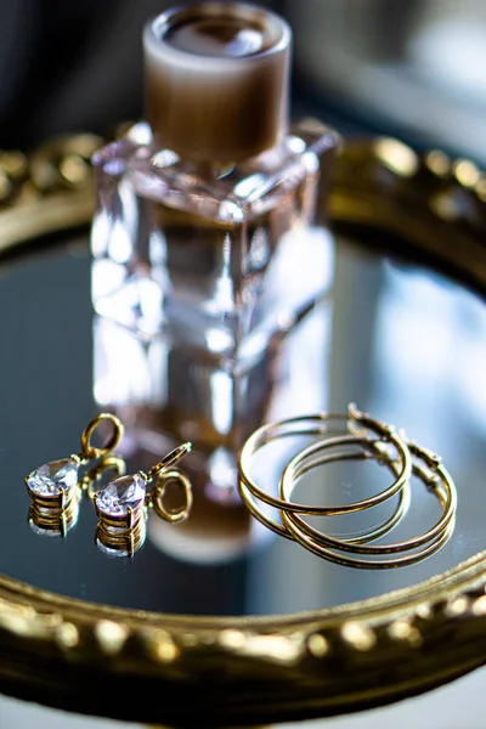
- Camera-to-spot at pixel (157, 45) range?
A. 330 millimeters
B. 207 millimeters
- A
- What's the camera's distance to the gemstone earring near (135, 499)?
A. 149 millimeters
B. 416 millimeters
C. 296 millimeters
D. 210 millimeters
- C
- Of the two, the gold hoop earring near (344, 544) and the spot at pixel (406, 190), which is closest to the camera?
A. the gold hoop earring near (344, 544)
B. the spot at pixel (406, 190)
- A
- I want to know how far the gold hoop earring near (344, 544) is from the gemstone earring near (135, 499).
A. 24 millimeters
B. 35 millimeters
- B
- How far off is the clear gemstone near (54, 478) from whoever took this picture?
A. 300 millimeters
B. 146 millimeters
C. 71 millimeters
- A
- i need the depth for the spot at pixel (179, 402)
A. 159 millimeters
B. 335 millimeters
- B
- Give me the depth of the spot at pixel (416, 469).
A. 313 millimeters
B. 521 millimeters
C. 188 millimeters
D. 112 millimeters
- A
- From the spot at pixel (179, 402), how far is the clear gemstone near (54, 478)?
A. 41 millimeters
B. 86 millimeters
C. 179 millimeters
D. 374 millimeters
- A
